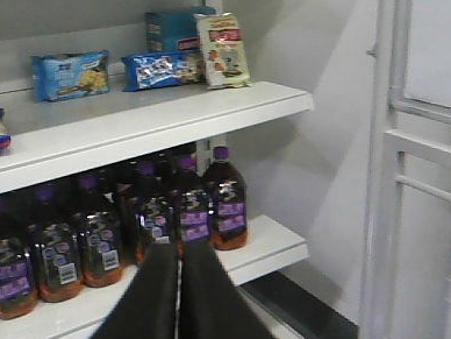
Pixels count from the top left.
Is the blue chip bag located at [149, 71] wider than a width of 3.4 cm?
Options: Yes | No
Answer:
Yes
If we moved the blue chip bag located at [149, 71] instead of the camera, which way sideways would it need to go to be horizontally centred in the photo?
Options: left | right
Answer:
right
